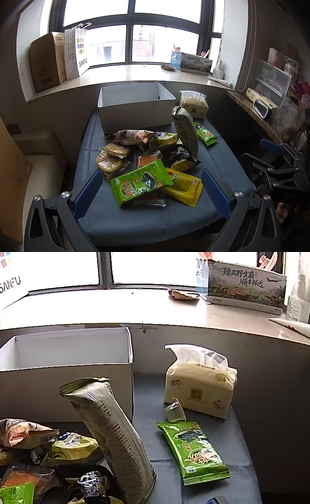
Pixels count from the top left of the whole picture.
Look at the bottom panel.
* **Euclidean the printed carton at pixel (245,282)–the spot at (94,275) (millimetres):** 655
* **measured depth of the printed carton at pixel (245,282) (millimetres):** 836
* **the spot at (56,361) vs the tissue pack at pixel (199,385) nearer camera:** tissue pack at pixel (199,385)
